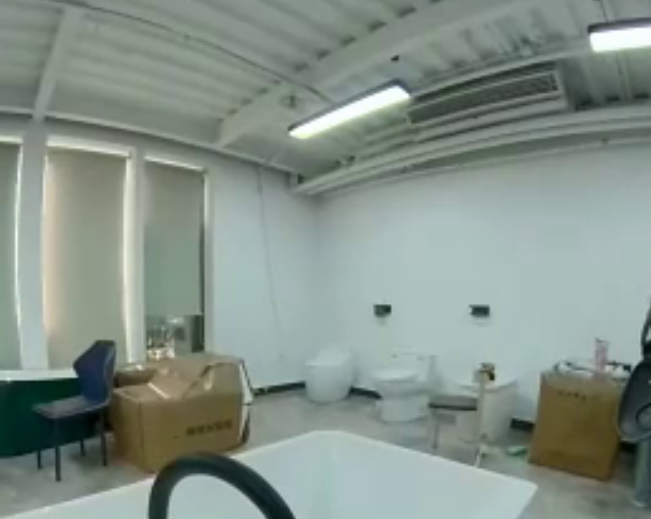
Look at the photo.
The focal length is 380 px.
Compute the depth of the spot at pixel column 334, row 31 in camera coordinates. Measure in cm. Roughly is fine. About 269 centimeters.
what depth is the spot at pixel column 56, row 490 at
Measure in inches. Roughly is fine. About 65 inches.
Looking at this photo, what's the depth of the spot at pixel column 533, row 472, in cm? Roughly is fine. About 216 centimeters.
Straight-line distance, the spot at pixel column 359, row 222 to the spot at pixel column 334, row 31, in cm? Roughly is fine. About 236 centimeters.
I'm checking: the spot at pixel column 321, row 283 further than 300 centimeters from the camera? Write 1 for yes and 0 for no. 1
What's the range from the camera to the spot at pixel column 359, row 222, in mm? About 4701 millimeters.
